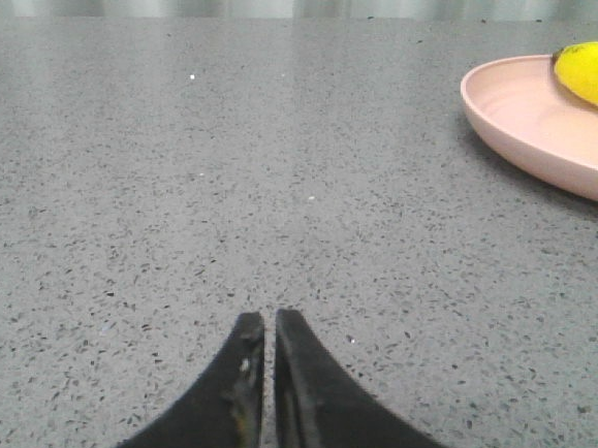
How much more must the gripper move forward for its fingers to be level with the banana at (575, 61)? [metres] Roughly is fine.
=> The banana at (575, 61): 0.26 metres.
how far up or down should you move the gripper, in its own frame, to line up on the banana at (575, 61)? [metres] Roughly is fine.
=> It's 0.06 metres up.
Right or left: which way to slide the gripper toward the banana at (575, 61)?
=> That's right.
